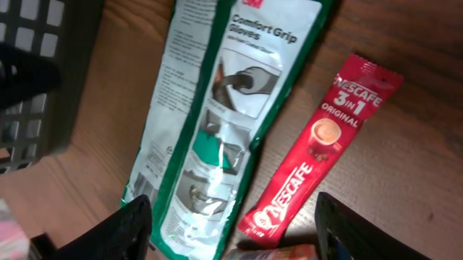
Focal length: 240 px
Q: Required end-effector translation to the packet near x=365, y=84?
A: 8.4 centimeters right; 3.7 centimeters up; 7.1 centimeters forward
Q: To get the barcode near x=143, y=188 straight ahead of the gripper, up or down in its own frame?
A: down
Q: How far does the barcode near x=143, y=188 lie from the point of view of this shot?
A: ~24.5 centimeters
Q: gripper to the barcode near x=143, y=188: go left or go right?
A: left
